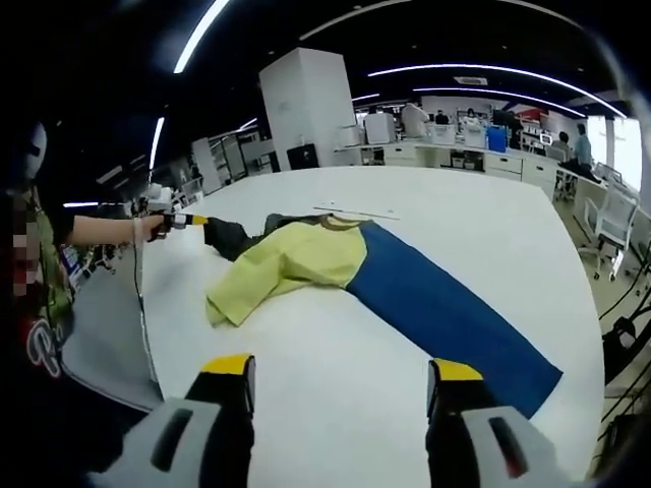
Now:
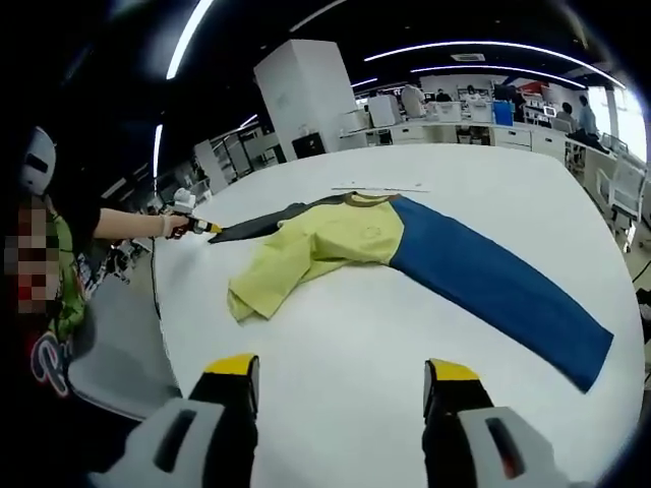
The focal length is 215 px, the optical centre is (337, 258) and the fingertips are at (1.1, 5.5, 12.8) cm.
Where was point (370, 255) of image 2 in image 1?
[330, 279]
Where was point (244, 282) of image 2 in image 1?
[219, 289]
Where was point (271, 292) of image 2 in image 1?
[241, 302]
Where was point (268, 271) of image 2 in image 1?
[241, 283]
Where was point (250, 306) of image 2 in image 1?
[223, 313]
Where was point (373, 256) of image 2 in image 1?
[332, 280]
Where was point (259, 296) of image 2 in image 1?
[231, 304]
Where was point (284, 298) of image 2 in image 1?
[252, 310]
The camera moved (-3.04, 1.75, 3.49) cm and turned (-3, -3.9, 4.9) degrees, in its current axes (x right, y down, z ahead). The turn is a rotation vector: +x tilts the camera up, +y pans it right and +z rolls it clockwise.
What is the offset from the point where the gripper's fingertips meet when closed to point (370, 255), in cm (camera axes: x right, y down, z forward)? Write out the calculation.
In image 1: (330, 279)
Lens distortion: small
Corrected for the turn = (330, 279) rotated by (3, 3.9, -4.9) degrees = (346, 268)
Parallax in x = 346 − 370 = -24 px
Pixels from centre = 346 − 337 = 9 px
Depth = (focal length × move right − pixels from centre × move ahead) / parallax = (215 × (-3.04) − 9 × 3.49) / (-24) = (-653.6 − 31.41) / (-24) = -685.01 / (-24) = 28.5 cm
Right of the camera = (x − centre x) × depth / focal length = (370 − 337) × 28.5 / 215 = 4.4 cm
Down from the camera = (y − centre y) × depth / focal length = (255 − 258) × 28.5 / 215 = -0.4 cm
Offset = (right, down, depth) − fingertips = (4.4, -0.4, 28.5) − (1.1, 5.5, 12.8) = (3.3, -5.9, 15.7) cm
Between the fingers? no
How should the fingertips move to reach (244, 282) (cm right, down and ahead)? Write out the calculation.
In image 1: (219, 289)
Lens distortion: too large to triangulate
Depth ≈ 27.5 cm
Right of the camera ≈ -12.8 cm
Down from the camera ≈ 3.2 cm
Offset = (right, down, depth) − fingertips = (-12.8, 3.2, 27.5) − (1.1, 5.5, 12.8) = (-13.9, -2.3, 14.7) cm
Between the fingers? no
